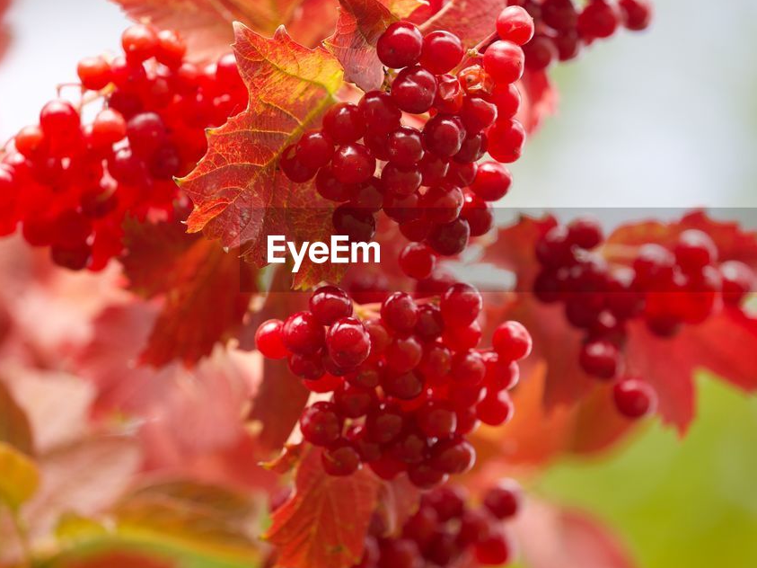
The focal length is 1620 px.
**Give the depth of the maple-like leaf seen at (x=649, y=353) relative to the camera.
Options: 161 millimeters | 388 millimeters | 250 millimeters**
388 millimeters

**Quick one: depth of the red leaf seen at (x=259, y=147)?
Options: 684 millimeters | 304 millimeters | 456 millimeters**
304 millimeters

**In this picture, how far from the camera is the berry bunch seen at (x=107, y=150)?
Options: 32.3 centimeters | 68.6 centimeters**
32.3 centimeters

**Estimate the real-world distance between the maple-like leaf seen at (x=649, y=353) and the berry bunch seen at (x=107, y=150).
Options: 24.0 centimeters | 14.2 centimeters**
14.2 centimeters

